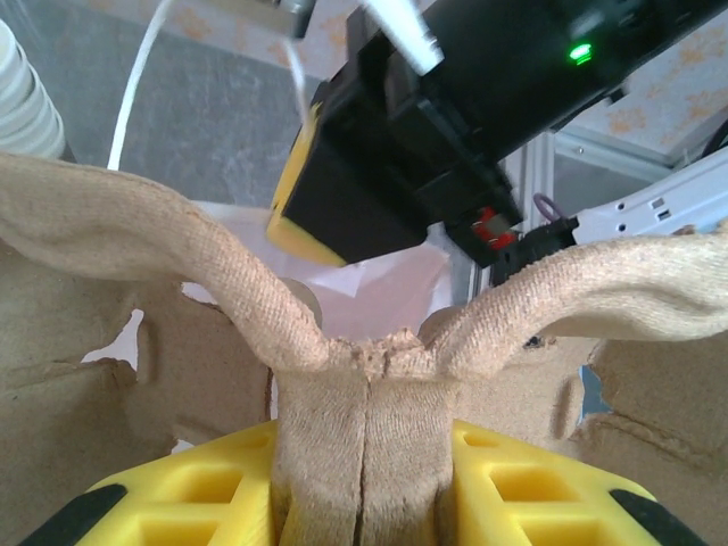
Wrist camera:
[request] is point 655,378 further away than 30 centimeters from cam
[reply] No
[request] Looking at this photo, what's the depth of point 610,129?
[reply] It's about 65 centimeters away.
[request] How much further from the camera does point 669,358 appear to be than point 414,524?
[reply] 5 centimeters behind.
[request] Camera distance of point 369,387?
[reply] It's 6 centimeters away.
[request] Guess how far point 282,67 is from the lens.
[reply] The camera is 61 centimeters from point 282,67.
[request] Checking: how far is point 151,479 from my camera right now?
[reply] 7 centimeters or so.
